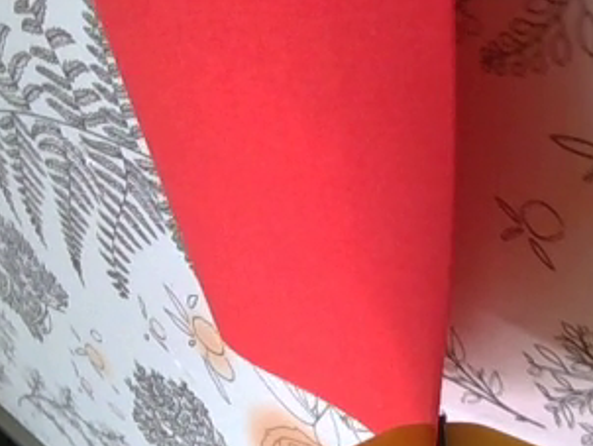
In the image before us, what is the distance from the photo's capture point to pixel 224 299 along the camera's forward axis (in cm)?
15.8

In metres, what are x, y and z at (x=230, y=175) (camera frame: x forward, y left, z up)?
(0.131, 0.011, 0.008)

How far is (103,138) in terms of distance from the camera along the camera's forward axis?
0.564 ft

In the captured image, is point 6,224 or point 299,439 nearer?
point 299,439

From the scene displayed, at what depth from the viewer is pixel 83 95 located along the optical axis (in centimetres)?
16.9

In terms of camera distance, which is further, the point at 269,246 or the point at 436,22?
the point at 269,246

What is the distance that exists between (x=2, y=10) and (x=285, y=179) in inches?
3.71

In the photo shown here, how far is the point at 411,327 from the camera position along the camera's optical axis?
0.117 m

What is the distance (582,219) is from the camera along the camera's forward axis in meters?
0.087

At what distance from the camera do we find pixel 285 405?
0.560ft

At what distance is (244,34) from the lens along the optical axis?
4.29 inches

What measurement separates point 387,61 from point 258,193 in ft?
0.139

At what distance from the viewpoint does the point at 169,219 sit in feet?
0.549

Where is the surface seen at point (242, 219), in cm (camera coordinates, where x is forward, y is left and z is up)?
(13.6, 0.9, 0.1)

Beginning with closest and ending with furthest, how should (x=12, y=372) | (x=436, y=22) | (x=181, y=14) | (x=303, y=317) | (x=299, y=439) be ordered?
(x=436, y=22), (x=181, y=14), (x=303, y=317), (x=299, y=439), (x=12, y=372)

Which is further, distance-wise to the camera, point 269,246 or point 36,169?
point 36,169

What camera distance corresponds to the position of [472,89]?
9.0 cm

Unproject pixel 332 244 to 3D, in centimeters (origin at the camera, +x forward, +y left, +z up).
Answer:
(12.0, -0.6, -0.3)

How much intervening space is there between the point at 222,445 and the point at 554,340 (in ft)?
0.418

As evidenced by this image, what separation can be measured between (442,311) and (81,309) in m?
0.152

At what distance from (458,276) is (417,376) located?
21 millimetres

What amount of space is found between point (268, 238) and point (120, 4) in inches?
1.79

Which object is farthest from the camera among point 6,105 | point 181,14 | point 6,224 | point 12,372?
point 12,372
